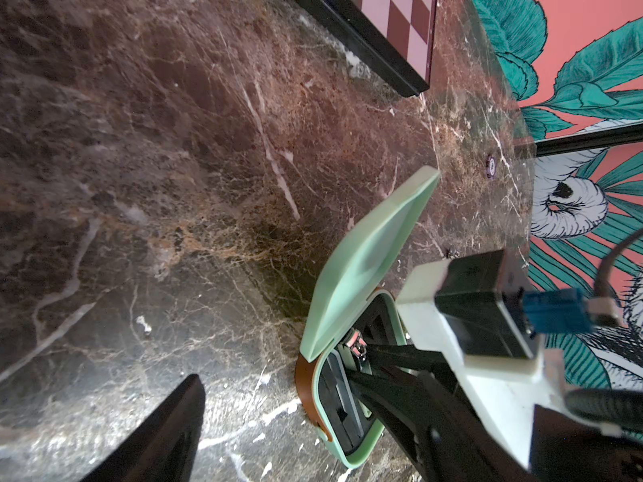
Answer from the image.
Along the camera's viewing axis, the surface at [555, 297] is 10 centimetres out.
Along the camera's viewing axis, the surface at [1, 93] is 9 centimetres out.
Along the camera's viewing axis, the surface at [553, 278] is 70 centimetres out.
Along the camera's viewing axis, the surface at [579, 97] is 60 centimetres out.
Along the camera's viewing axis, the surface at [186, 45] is 14 centimetres out.
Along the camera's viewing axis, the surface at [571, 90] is 58 centimetres out.
